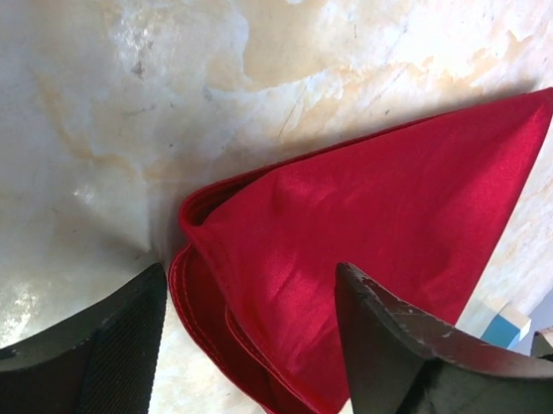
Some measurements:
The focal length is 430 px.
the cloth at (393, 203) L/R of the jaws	right
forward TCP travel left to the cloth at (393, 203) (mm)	57
